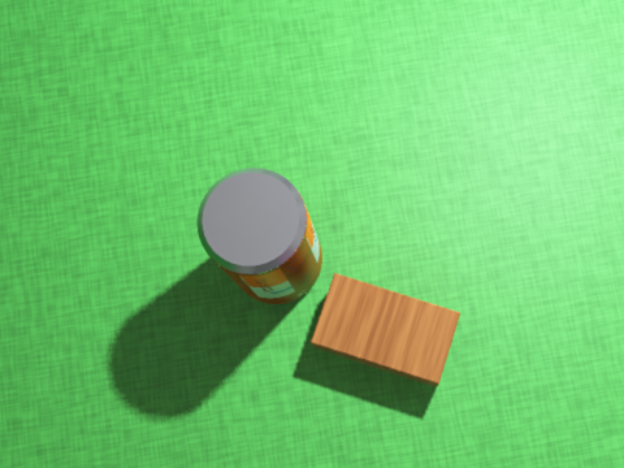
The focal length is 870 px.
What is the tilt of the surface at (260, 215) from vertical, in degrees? 90
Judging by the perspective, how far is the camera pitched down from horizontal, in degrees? 75
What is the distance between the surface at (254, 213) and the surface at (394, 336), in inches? 5
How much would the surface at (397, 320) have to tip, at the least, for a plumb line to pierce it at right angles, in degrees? 0
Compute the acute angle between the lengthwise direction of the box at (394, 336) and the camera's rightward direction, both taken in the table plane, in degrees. 19
